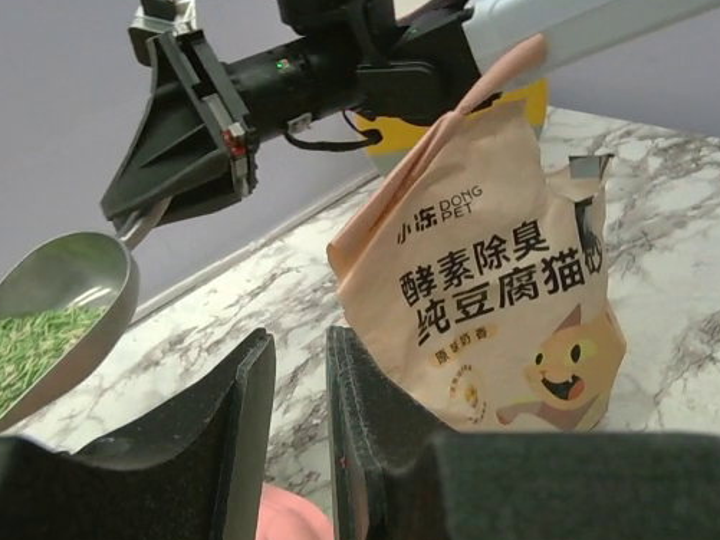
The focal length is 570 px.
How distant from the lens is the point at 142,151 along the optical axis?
1.105 ft

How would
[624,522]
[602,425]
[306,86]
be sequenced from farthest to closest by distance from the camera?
[602,425] → [306,86] → [624,522]

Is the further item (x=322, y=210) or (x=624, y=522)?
(x=322, y=210)

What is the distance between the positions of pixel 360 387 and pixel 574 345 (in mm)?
322

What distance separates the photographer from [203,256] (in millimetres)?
790

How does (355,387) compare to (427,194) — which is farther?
(427,194)

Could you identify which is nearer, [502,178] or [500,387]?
[502,178]

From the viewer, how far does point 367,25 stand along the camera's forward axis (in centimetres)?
35.0

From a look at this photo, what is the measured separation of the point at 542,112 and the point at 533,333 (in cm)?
39.9

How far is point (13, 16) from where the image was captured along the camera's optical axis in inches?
21.62

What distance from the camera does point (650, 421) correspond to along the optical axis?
1.528 feet

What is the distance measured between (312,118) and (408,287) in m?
0.14

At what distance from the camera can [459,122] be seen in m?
0.33

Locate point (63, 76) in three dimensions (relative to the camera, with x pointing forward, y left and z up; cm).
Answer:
(59.7, 32.6, 21.3)

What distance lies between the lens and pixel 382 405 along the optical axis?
9.0 centimetres

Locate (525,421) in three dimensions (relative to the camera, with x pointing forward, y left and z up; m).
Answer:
(0.398, -0.115, -0.105)

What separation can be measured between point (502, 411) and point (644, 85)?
66.1cm

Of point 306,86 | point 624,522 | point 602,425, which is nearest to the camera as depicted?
point 624,522

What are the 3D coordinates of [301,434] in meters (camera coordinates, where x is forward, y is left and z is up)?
(0.527, 0.056, -0.155)

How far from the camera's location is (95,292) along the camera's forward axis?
0.32 meters

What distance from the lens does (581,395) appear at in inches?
15.77

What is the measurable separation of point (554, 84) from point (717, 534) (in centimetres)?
103.3

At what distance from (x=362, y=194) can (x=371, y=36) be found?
500mm
